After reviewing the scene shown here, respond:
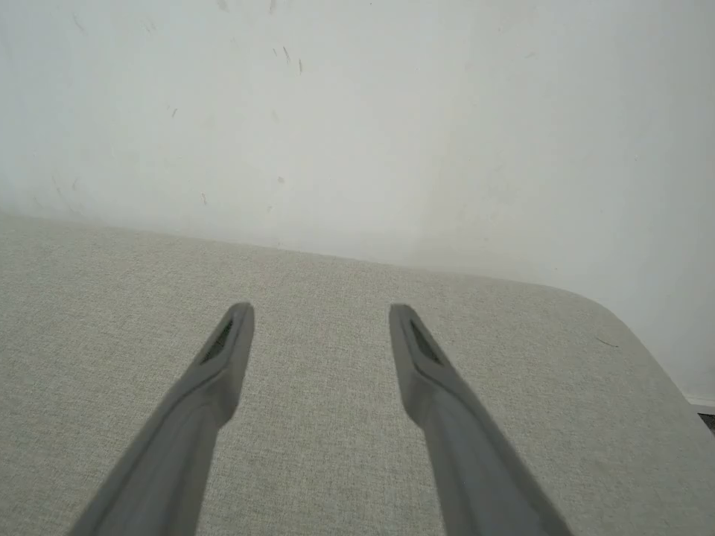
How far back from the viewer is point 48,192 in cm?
58.2

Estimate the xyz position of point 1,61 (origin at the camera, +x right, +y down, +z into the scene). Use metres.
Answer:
(-0.513, -0.301, 0.466)

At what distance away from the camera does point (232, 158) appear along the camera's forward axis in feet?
1.746

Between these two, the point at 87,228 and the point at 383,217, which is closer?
the point at 87,228

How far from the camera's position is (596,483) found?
0.255 m

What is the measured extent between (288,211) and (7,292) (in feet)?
1.190

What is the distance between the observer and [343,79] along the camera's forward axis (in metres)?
0.465

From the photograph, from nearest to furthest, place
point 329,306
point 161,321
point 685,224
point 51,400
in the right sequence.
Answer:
point 51,400 → point 161,321 → point 329,306 → point 685,224

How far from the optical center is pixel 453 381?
0.263ft

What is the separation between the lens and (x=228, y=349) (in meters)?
0.090

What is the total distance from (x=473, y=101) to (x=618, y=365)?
335 mm

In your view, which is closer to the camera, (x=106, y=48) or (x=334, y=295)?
(x=334, y=295)

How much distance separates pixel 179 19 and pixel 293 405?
1.572ft

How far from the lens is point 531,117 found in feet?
1.579

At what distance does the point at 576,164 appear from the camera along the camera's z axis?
513 mm

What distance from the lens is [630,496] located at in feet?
0.821

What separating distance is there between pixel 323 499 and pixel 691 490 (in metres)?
0.257

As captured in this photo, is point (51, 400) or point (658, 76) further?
point (658, 76)

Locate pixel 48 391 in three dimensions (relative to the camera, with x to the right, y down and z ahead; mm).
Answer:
(-211, 85, 230)

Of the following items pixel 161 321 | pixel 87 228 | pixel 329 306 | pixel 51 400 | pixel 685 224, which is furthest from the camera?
pixel 685 224

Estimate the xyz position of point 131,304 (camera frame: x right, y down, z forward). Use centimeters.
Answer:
(-20.5, 3.3, 31.6)

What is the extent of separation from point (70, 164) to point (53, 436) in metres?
0.521

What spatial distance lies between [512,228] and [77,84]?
0.668 m
